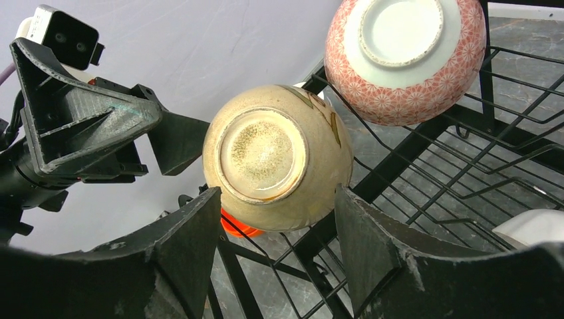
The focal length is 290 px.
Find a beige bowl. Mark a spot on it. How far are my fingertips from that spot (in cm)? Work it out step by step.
Where the fingertips would meet: at (277, 192), depth ≈ 15.0 cm
Beige bowl: at (277, 157), depth ≈ 17.3 cm
Forward = object depth - fingertip depth = 17.3 - 15.0 = 2.3 cm
Right of the fingertips ≈ -0.1 cm
Down from the fingertips ≈ -1.8 cm
Distance = √(forward² + right² + down²) = √(2.3² + (-0.1)² + (-1.8)²) = 2.9 cm
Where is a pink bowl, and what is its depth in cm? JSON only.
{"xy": [406, 46], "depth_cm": 17.2}
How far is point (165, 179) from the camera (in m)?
0.69
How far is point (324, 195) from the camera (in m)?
0.18
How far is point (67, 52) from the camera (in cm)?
25.5
